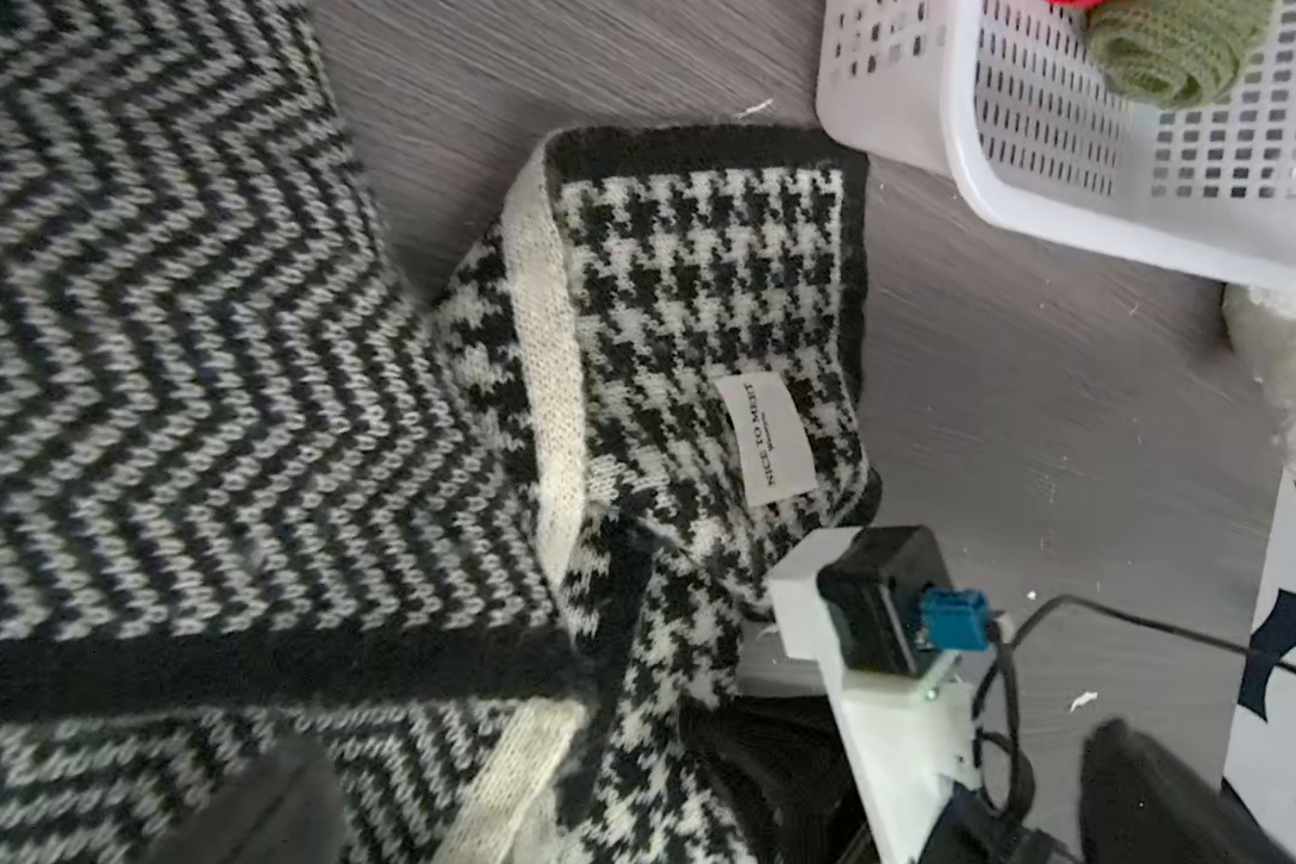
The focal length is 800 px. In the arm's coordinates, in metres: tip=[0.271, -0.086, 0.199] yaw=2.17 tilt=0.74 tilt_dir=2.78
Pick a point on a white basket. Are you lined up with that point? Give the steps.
White basket: at (959, 78)
Going straight down, the gripper lands at: (359, 503)
Offset right in the picture ≈ 0.155 m
Offset up in the picture ≈ 0.111 m
Picture right, in the arm's axes = (cos(yaw), sin(yaw)) = (cos(2.17), sin(2.17)) = (-0.564, 0.826)
Picture up, in the arm's axes = (-sin(yaw), cos(yaw)) = (-0.826, -0.564)
Move = offset right × picture right + offset up × picture up = 0.155 × (-0.564, 0.826) + 0.111 × (-0.826, -0.564) = (-0.179, 0.065) m
New position = tip + move = (0.271, -0.086) + (-0.179, 0.065) = (0.092, -0.021) m
Distance to move = √((-0.179)² + 0.065²) = 0.190 m
Lined up (within 0.02 m)? 0.190 ≥ 0.02, so no
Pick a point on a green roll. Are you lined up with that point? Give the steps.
Green roll: at (1173, 33)
Going straight down, the gripper lands at: (359, 503)
Offset right in the picture ≈ 0.387 m
Offset up in the picture ≈ 0.169 m
Picture right, in the arm's axes = (cos(yaw), sin(yaw)) = (cos(2.17), sin(2.17)) = (-0.564, 0.826)
Picture up, in the arm's axes = (-sin(yaw), cos(yaw)) = (-0.826, -0.564)
Move = offset right × picture right + offset up × picture up = 0.387 × (-0.564, 0.826) + 0.169 × (-0.826, -0.564) = (-0.358, 0.224) m
New position = tip + move = (0.271, -0.086) + (-0.358, 0.224) = (-0.087, 0.138) m
Distance to move = √((-0.358)² + 0.224²) = 0.422 m
Lined up (within 0.02 m)? 0.422 ≥ 0.02, so no
